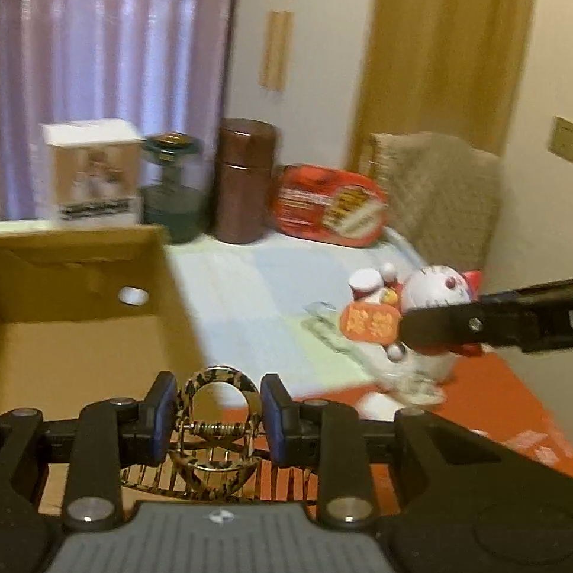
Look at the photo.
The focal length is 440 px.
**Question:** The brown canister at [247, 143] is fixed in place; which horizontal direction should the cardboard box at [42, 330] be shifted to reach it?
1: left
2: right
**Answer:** 2

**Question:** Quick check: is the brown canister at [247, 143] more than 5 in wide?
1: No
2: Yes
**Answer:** 1

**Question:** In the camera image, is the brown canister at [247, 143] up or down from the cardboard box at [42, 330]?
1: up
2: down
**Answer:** 1

